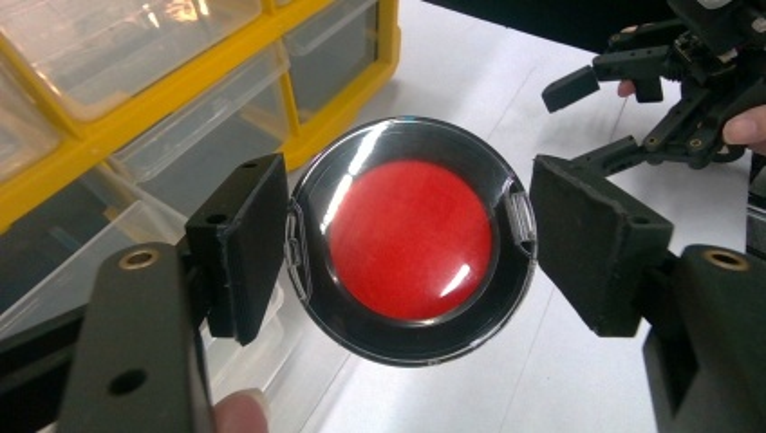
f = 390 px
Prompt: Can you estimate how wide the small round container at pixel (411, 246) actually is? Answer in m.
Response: approx. 0.056 m

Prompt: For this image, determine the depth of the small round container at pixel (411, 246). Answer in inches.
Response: approx. 3.6 in

